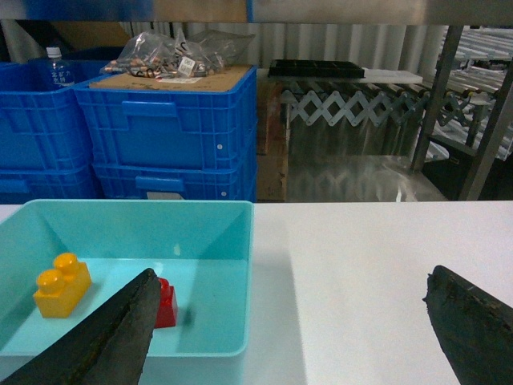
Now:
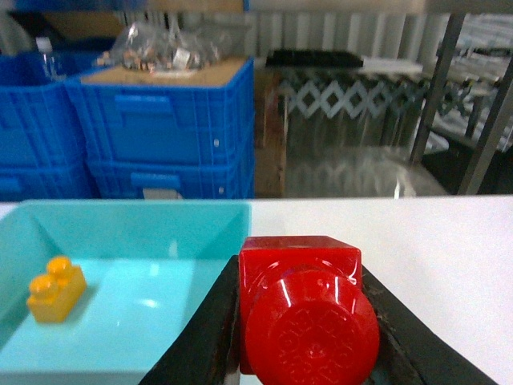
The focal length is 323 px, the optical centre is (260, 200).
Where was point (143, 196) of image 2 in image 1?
[147, 198]
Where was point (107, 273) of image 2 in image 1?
[112, 271]
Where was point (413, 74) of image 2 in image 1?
[413, 84]
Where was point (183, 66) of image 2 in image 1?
[188, 73]
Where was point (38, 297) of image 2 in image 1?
[44, 291]
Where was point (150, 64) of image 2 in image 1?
[156, 71]
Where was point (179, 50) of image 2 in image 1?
[184, 58]
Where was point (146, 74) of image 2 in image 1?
[152, 80]
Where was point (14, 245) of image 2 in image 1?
[23, 242]
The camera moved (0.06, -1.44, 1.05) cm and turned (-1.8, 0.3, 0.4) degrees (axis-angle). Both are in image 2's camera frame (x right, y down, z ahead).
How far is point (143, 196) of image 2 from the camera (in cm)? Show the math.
In image 1: (147, 198)
Lens distortion: small
With the camera's turn undone = (147, 198) rotated by (1.8, -0.3, -0.4) degrees = (145, 189)
Shift in y = 189 − 196 = -7 px, too small to triangulate
Estimated depth ≈ 70.3 cm
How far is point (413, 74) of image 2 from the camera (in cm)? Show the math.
In image 1: (413, 84)
Lens distortion: small
With the camera's turn undone = (413, 84) rotated by (1.8, -0.3, -0.4) degrees = (412, 72)
Shift in y = 72 − 74 = -2 px, too small to triangulate
Estimated depth ≈ 156.3 cm
